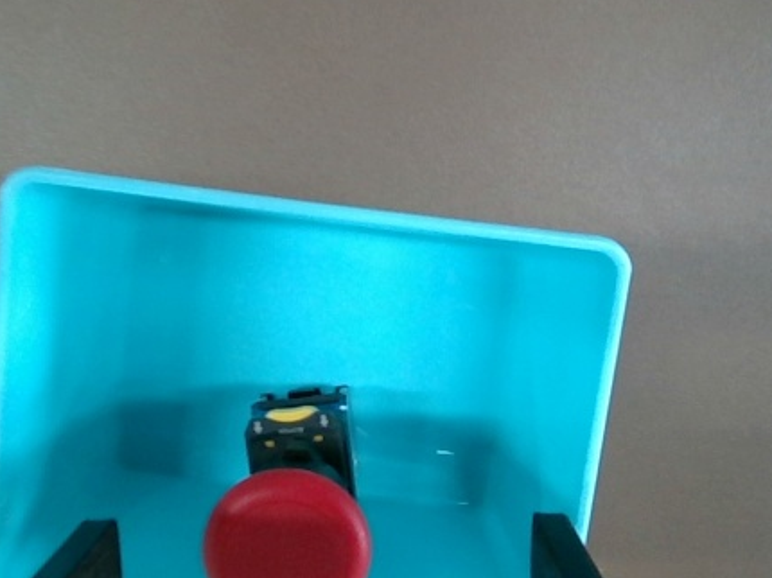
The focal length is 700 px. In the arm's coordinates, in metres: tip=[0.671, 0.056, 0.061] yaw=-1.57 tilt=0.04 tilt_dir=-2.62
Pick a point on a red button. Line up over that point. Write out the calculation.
Red button: at (286, 535)
Going straight down, the gripper lands at: (329, 532)
Gap right in the picture: about -0.009 m
Gap up in the picture: about 0.004 m
Picture right, in the arm's axes = (cos(yaw), sin(yaw)) = (cos(-1.57), sin(-1.57)) = (0.001, -1.000)
Picture up, in the arm's axes = (-sin(yaw), cos(yaw)) = (1.000, 0.001)
Move = gap right * picture right + gap up * picture up = -0.009 * (0.001, -1.000) + 0.004 * (1.000, 0.001) = (0.004, 0.009) m
Goal = tip + move = (0.671, 0.056) + (0.004, 0.009) = (0.675, 0.065) m
Length of the move = sqrt(0.004^2 + 0.009^2) = 0.010 m
Lined up already (within 0.02 m)? 0.010 < 0.02, so yes
